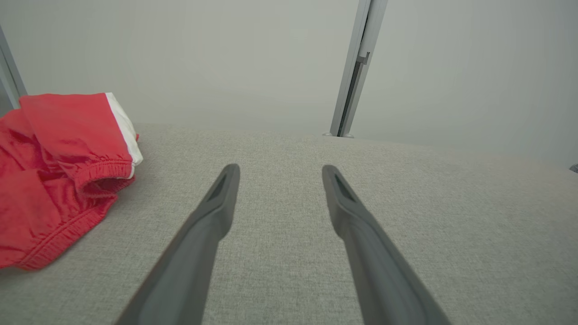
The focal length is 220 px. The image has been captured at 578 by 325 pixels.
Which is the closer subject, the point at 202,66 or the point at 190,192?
the point at 190,192

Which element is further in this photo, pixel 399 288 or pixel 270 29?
pixel 270 29

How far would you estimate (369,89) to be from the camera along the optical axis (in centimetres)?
69.1

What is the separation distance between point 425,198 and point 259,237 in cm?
22.4

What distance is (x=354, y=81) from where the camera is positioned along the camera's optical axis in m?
0.695

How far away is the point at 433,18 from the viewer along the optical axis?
588mm

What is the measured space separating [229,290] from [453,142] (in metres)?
0.913

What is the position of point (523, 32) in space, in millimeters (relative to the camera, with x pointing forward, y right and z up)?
(597, 698, 367)

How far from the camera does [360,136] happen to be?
78.1 centimetres

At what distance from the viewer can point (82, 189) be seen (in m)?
0.194

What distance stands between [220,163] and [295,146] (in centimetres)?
13.5

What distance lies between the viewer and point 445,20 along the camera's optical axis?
1.935 ft

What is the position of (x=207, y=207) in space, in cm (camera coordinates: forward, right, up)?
(7.9, -2.9, -1.8)

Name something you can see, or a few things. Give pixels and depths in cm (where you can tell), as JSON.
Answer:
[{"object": "gathered elastic hem", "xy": [106, 169], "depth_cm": 19.4}, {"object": "white band", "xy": [122, 124]}]

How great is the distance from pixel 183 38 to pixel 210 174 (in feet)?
1.660

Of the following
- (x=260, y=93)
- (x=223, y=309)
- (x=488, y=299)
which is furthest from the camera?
(x=260, y=93)

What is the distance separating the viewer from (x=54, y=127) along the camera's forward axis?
0.658 ft

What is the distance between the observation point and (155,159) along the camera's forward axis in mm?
311
